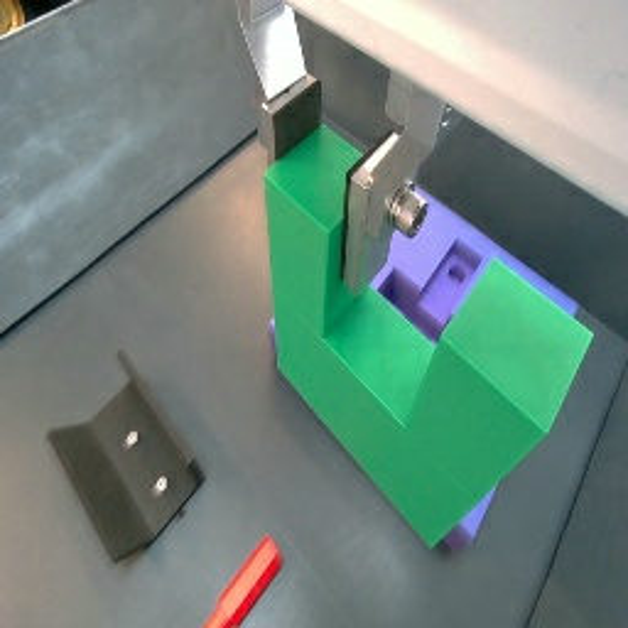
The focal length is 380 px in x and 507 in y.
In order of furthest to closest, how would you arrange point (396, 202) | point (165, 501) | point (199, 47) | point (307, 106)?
point (199, 47), point (165, 501), point (307, 106), point (396, 202)

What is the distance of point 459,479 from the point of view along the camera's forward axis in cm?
12.4

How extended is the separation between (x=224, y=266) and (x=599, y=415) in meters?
0.44

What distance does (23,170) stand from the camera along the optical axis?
1.448 ft

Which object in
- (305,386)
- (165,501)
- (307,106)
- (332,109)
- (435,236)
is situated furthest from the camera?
(332,109)

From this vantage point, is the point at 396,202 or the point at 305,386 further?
the point at 305,386

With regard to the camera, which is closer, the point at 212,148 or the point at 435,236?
the point at 435,236

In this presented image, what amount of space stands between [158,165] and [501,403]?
0.52 m

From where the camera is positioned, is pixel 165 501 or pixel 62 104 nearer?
pixel 165 501

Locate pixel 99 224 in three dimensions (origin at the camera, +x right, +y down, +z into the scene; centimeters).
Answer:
(-26.5, -8.6, 48.5)

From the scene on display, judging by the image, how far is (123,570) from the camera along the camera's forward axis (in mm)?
337

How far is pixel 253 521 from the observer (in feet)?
1.17

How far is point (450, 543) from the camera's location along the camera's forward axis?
33.5cm

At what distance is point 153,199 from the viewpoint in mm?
519

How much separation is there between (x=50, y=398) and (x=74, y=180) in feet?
0.67

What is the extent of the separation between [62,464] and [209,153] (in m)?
0.36

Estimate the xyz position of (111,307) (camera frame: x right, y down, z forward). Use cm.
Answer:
(-23.5, -0.5, 45.8)

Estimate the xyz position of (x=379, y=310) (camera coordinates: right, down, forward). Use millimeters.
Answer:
(30, -1, 157)

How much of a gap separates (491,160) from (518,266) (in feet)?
0.34

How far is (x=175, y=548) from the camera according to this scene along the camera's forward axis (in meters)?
0.35

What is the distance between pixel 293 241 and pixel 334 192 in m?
0.02

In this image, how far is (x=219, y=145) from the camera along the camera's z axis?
1.858 feet

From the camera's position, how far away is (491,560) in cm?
34.2
